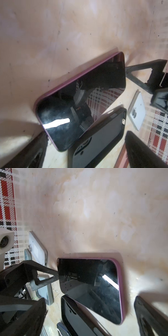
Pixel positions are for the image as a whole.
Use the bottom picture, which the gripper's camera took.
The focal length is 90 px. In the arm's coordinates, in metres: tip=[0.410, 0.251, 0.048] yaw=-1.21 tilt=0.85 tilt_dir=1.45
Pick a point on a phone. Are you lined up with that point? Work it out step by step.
Phone: pixel (98, 288)
Spot straight below the gripper: (104, 292)
Gap right in the picture ≈ -0.009 m
Gap up in the picture ≈ 0.001 m
Picture right, in the arm's axes = (cos(yaw), sin(yaw)) = (cos(-1.21), sin(-1.21)) = (0.353, -0.936)
Picture up, in the arm's axes = (-sin(yaw), cos(yaw)) = (0.936, 0.353)
Move = gap right × picture right + gap up × picture up = -0.009 × (0.353, -0.936) + 0.001 × (0.936, 0.353) = (-0.002, 0.009) m
Target = tip + move = (0.410, 0.251) + (-0.002, 0.009) = (0.408, 0.260) m
Distance to move = √((-0.002)² + 0.009²) = 0.009 m
Lined up (within 0.02 m)? 0.009 < 0.02, so yes
